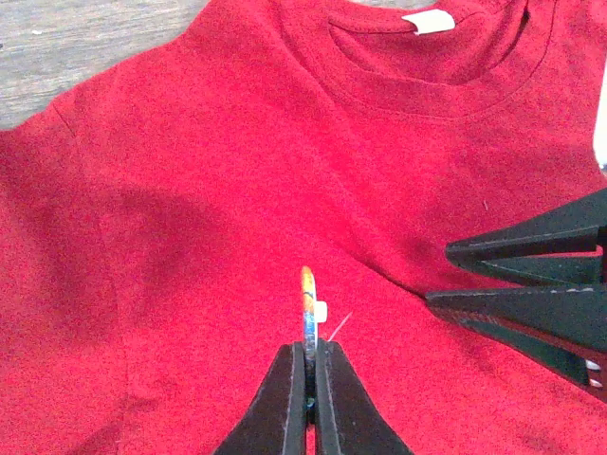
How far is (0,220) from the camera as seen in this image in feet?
0.564

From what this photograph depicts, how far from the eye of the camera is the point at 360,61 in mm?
218

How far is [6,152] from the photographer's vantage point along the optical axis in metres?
0.180

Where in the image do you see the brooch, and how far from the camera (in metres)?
[308,308], 0.093 metres

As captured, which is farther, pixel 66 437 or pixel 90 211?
pixel 90 211

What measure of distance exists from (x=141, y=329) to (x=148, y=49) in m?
0.149

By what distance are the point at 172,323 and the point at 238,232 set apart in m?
0.052

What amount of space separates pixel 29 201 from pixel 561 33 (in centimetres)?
32.7

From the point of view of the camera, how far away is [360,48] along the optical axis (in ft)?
0.718

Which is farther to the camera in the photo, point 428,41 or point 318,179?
point 428,41

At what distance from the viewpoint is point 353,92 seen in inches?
8.30

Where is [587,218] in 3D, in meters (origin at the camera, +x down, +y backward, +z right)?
(-0.004, -0.130, 0.099)

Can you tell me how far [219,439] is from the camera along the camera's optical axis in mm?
159

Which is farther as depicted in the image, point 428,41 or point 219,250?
point 428,41

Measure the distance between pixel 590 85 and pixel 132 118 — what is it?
276mm

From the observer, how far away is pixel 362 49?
0.219 m

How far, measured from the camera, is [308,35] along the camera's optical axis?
21.6 centimetres

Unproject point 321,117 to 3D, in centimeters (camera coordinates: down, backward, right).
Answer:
(-6.3, -20.5, 0.8)
